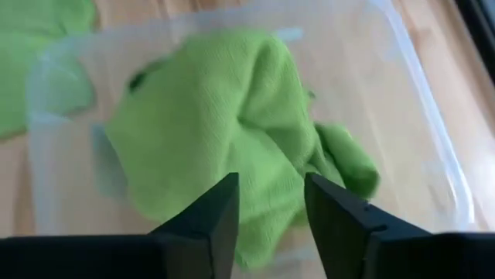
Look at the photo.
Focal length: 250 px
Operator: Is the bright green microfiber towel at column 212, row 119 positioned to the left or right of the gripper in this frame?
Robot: Left, I think.
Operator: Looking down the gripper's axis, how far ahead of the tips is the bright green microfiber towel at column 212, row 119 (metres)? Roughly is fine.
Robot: About 0.03 m.
